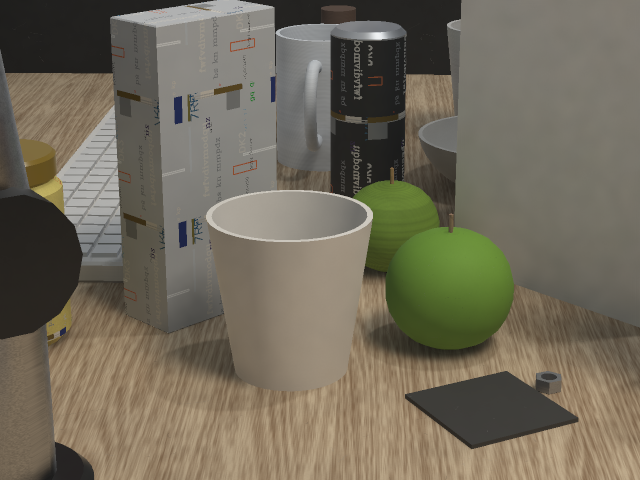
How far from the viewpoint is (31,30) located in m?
1.43

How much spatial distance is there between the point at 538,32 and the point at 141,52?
0.761ft

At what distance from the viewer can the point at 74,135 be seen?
1210mm

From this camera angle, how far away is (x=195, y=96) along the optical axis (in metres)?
0.77

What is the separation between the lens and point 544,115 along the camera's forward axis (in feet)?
2.69

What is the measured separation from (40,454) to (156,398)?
0.16 meters

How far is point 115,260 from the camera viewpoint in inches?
34.22

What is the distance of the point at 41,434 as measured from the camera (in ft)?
1.81

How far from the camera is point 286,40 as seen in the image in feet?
3.55

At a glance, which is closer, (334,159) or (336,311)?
(336,311)

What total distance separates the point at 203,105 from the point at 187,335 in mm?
131

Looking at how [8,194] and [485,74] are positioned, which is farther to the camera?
[485,74]

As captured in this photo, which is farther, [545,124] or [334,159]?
[334,159]

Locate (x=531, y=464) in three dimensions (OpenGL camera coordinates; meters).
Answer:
(0.098, -0.105, -0.647)

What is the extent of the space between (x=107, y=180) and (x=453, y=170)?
255 millimetres

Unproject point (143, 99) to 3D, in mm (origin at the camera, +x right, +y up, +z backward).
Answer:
(-96, 77, -758)

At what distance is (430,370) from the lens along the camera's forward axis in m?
0.75
